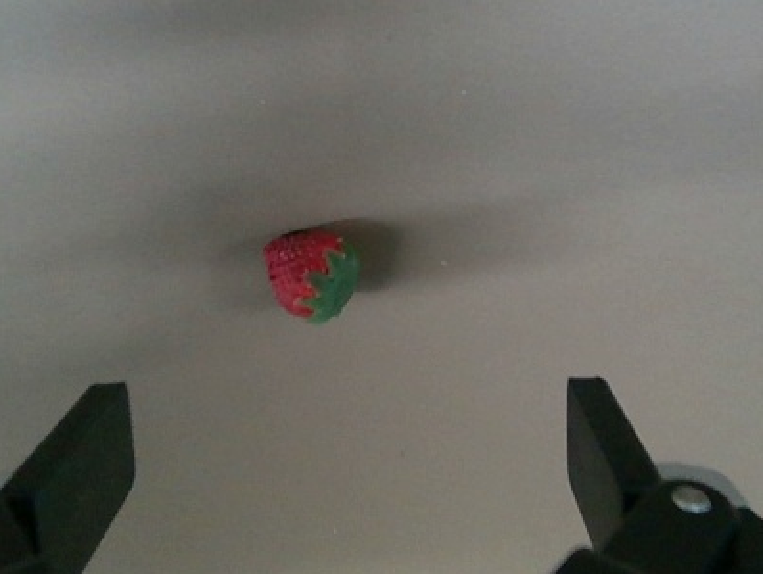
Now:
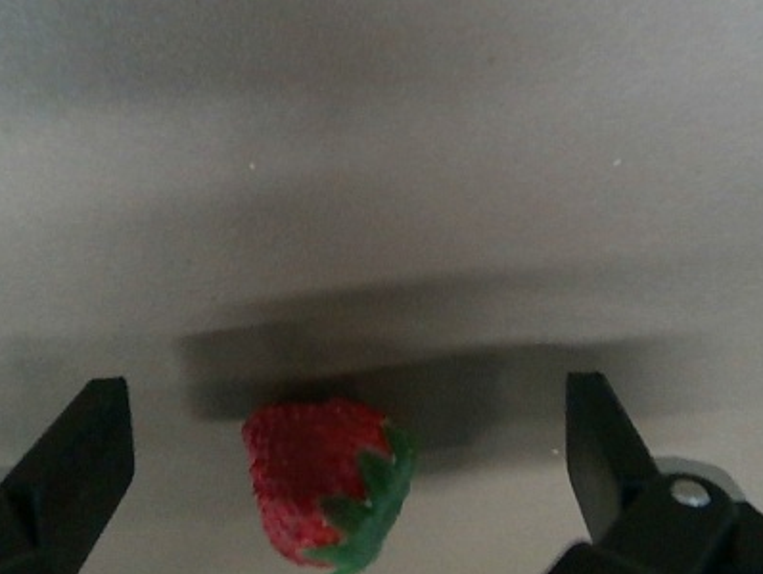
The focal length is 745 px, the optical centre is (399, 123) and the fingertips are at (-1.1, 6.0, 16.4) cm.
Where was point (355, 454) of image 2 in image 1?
[324, 254]
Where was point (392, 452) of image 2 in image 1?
[343, 252]
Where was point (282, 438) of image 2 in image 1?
[285, 250]
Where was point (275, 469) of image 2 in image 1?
[280, 263]
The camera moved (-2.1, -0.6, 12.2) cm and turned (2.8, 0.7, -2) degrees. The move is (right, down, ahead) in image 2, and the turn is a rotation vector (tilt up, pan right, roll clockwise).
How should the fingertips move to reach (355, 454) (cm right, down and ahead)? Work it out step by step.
In image 1: (324, 254)
Lens distortion: small
With the camera's turn undone = (324, 254) rotated by (-2.8, -0.7, 2) degrees = (309, 289)
Shift in y = 289 - 454 = -165 px
Pixels from centre = 289 - 123 = 166 px
Depth = (focal length · move down - pixels from centre · move ahead) / shift = (745 · (-0.6) - 166 · 12.2) / (-165) = (-447 - 2025.2) / (-165) = -2472.2 / (-165) = 15.0 cm
Right of the camera = (x - centre x) · depth / focal length = (355 - 399) · 15.0 / 745 = -0.9 cm
Down from the camera = (y - centre y) · depth / focal length = (454 - 123) · 15.0 / 745 = 6.7 cm
Offset = (right, down, depth) - fingertips = (-0.9, 6.7, 15.0) - (-1.1, 6.0, 16.4) = (0.2, 0.7, -1.4) cm
Between the fingers? yes
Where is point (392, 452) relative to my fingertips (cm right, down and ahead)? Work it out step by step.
In image 1: (343, 252)
Lens distortion: small
With the camera's turn undone = (343, 252) rotated by (-2.8, -0.7, 2) degrees = (328, 288)
Shift in y = 288 - 452 = -164 px
Pixels from centre = 288 - 123 = 165 px
Depth = (focal length · move down - pixels from centre · move ahead) / shift = (745 · (-0.6) - 165 · 12.2) / (-164) = (-447 - 2013) / (-164) = -2460 / (-164) = 15.0 cm
Right of the camera = (x - centre x) · depth / focal length = (392 - 399) · 15.0 / 745 = -0.1 cm
Down from the camera = (y - centre y) · depth / focal length = (452 - 123) · 15.0 / 745 = 6.6 cm
Offset = (right, down, depth) - fingertips = (-0.1, 6.6, 15.0) - (-1.1, 6.0, 16.4) = (1.0, 0.6, -1.4) cm
Between the fingers? yes
